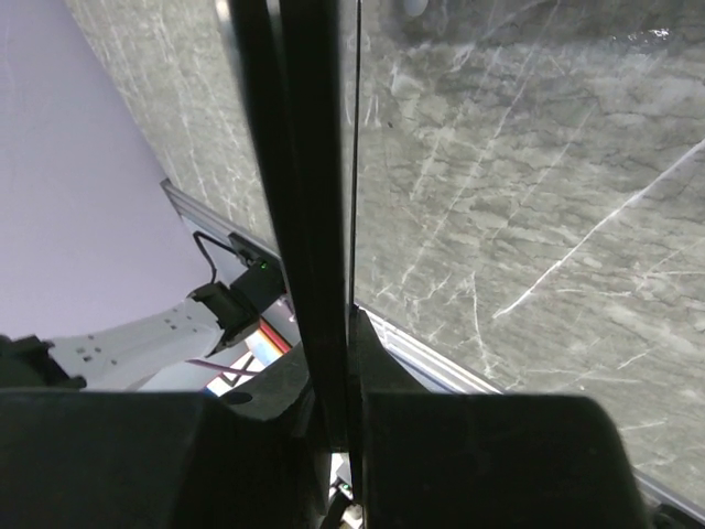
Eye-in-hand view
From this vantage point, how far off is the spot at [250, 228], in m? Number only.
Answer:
0.616
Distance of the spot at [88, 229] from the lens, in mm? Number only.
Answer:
703
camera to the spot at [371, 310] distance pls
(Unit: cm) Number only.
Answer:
51.2
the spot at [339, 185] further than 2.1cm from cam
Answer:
yes
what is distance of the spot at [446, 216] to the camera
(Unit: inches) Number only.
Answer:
12.2
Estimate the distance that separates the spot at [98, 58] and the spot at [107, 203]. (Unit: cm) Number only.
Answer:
22.5
